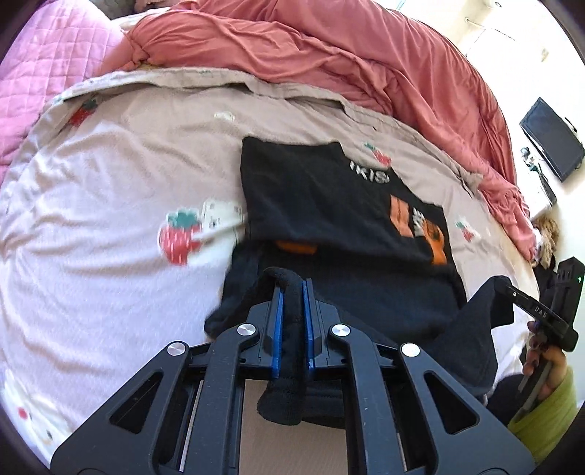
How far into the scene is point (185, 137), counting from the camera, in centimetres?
About 26.6 centimetres from the camera.
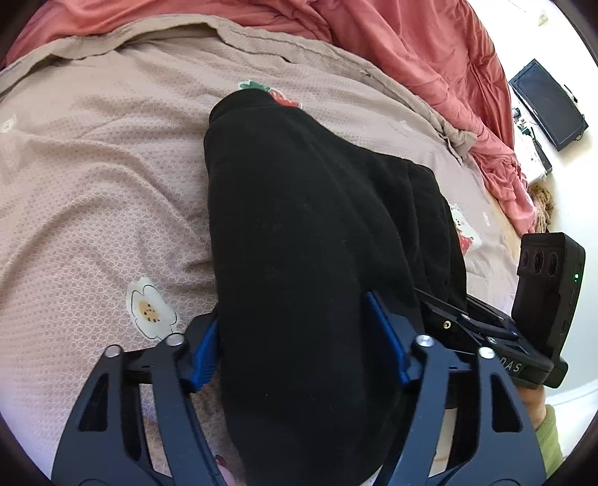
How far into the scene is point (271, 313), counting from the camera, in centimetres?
About 8.4 centimetres from the camera.
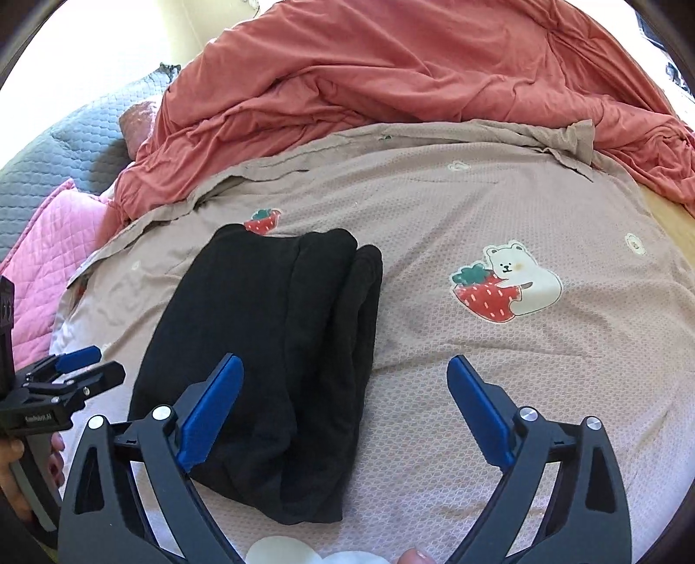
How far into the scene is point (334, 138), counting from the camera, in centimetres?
About 39.4 centimetres from the camera.
